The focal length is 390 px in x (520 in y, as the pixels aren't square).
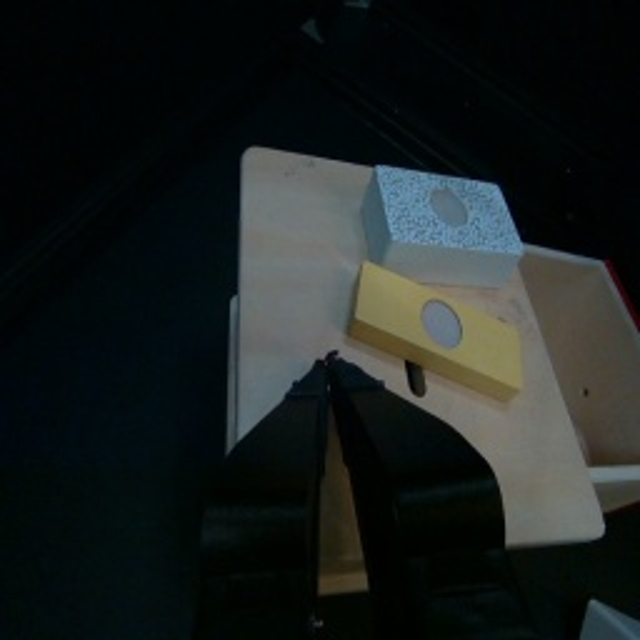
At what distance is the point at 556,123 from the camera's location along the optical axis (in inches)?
18.52

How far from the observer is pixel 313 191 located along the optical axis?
183 millimetres

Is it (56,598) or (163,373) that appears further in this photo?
(163,373)

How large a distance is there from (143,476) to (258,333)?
0.113 metres

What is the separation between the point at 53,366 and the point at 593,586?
0.350m

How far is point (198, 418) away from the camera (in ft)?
0.755

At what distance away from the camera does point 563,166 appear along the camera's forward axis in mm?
445

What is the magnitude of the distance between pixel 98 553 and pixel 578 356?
30.8 cm

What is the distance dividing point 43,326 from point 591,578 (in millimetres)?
364

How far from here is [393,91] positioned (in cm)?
41.7

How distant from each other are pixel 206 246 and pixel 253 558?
23.3 centimetres

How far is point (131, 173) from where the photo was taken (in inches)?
10.94

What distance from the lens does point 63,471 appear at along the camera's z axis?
20.2 cm

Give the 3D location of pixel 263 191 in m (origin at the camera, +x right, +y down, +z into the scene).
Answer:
(-0.026, -0.044, 0.175)

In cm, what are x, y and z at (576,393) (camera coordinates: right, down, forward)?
(17.9, 3.7, 27.2)

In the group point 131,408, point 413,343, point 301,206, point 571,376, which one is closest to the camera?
point 413,343

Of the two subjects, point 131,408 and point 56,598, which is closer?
point 56,598

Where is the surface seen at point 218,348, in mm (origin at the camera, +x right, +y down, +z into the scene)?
(-65, 12, 251)

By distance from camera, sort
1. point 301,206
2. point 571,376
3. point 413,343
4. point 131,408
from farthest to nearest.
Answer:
point 571,376
point 131,408
point 301,206
point 413,343

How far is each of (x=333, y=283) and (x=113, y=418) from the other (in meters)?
0.142

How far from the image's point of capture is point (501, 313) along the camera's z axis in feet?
0.605

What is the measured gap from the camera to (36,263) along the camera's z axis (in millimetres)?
233

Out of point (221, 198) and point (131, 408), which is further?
point (221, 198)
